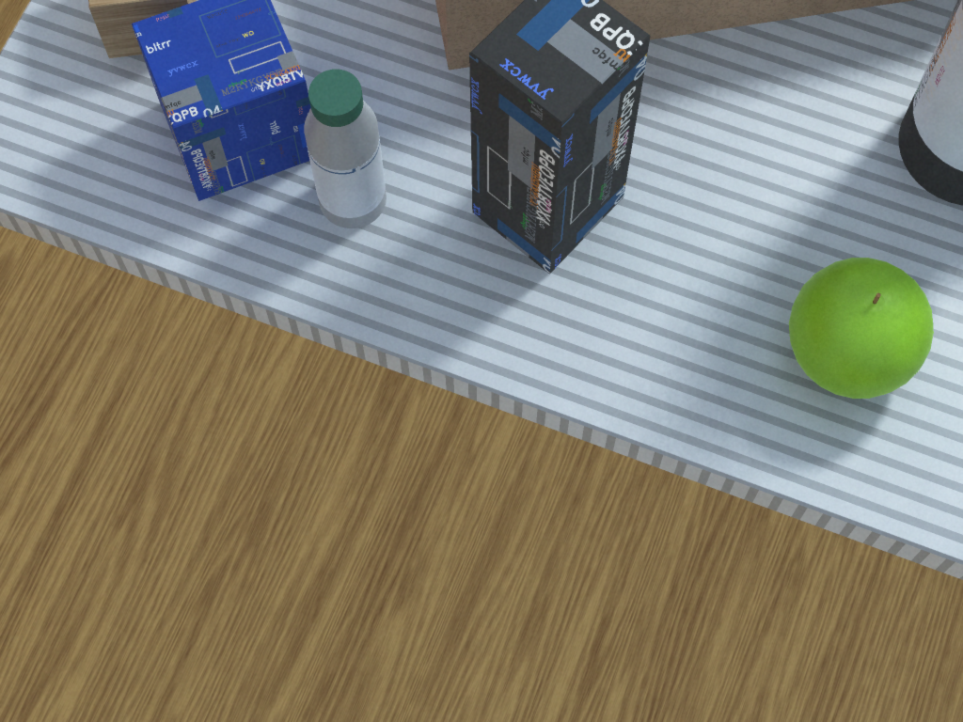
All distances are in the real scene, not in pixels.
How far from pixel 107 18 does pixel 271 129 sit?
138 millimetres

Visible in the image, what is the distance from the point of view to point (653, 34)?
1.09 m

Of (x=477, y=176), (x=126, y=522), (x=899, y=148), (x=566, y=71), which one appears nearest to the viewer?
(x=566, y=71)

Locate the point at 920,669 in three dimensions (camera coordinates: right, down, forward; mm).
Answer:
(465, 327, 1766)

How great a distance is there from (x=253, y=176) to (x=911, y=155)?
0.41 m

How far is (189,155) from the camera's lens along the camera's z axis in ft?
3.29

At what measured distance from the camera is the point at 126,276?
1936 mm

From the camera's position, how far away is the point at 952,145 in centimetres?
100.1

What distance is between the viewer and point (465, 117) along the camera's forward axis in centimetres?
107.8

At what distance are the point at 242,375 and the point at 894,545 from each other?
1046mm

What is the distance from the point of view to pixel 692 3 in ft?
3.50

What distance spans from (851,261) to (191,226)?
40.7 cm

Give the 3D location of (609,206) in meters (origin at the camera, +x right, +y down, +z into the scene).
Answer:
(0.080, -0.097, 1.044)

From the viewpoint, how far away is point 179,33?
0.99 metres

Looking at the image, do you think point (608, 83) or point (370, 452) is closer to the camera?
point (608, 83)

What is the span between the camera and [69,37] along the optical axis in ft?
3.61

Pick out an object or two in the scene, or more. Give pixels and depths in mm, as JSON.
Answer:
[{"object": "bottle", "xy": [344, 150], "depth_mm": 960}]

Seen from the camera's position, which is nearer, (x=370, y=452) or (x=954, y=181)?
(x=954, y=181)
